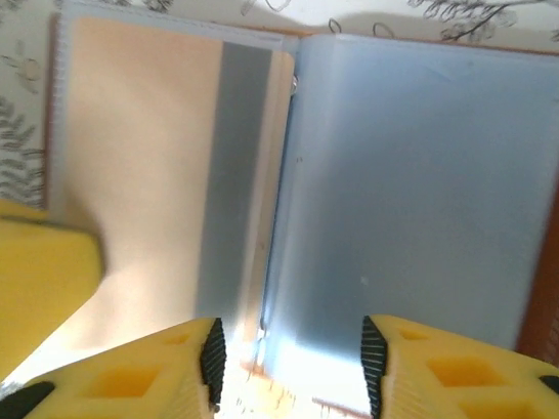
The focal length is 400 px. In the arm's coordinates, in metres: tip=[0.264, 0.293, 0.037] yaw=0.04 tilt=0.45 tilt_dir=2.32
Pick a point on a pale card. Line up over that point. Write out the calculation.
Pale card: at (143, 172)
Going straight down, the gripper lands at: (314, 302)
Offset right in the picture: about -0.041 m
Offset up in the picture: about 0.038 m
Picture right, in the arm's axes = (cos(yaw), sin(yaw)) = (cos(0.04), sin(0.04)) = (0.999, 0.040)
Picture up, in the arm's axes = (-sin(yaw), cos(yaw)) = (-0.040, 0.999)
Move = offset right * picture right + offset up * picture up = -0.041 * (0.999, 0.040) + 0.038 * (-0.040, 0.999) = (-0.042, 0.036) m
New position = tip + move = (0.264, 0.293) + (-0.042, 0.036) = (0.222, 0.329) m
Length of the move = sqrt((-0.042)^2 + 0.036^2) = 0.055 m
Lined up before moving (within 0.02 m)? 0.055 >= 0.02, so no
